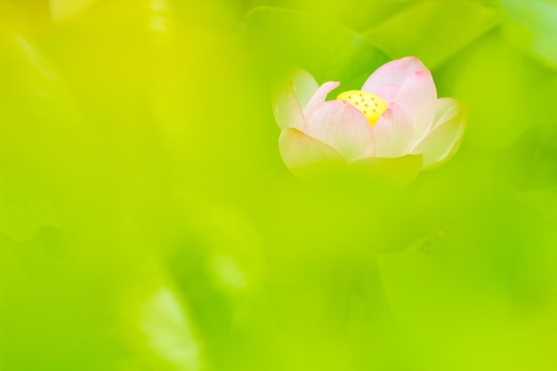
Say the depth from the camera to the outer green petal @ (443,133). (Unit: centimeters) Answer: 70.5 cm.
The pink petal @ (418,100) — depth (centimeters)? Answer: 72.3 cm.
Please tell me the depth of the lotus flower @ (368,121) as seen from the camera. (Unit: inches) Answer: 27.3 in.
